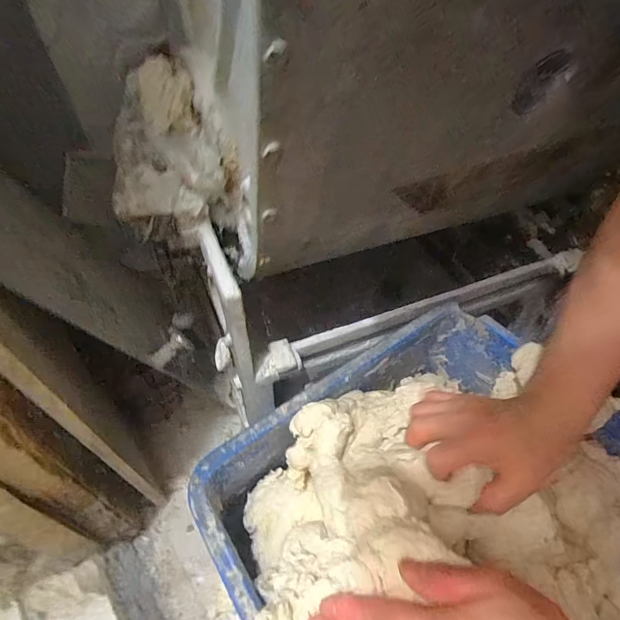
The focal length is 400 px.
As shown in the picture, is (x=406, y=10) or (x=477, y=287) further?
(x=477, y=287)

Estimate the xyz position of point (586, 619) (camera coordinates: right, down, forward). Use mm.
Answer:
(258, 289, 370)

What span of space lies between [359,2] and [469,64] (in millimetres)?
114

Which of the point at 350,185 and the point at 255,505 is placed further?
the point at 255,505

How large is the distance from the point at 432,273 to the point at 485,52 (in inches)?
27.06

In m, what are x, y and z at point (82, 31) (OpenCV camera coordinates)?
(-0.291, -0.356, 0.505)

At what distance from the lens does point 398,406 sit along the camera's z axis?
45.2cm

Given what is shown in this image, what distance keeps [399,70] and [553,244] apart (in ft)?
1.903

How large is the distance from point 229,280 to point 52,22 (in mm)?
417

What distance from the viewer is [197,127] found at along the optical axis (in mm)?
381

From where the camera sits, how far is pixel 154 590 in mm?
557

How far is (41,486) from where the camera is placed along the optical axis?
378mm

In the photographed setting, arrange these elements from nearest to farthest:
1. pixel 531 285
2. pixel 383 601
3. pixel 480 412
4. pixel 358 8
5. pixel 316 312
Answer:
pixel 358 8 → pixel 383 601 → pixel 480 412 → pixel 531 285 → pixel 316 312

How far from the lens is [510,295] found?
2.173 feet

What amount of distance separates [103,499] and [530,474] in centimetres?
46.2

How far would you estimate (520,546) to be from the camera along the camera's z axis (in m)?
0.353

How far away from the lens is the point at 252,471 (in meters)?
0.456

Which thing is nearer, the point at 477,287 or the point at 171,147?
the point at 171,147

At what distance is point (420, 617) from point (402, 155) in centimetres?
35.3

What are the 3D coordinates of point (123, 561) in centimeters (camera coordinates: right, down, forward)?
(-25.9, 35.1, 55.1)

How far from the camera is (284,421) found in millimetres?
426

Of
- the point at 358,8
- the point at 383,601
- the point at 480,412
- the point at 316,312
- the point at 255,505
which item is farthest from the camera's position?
the point at 316,312

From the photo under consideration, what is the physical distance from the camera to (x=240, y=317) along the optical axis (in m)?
0.396
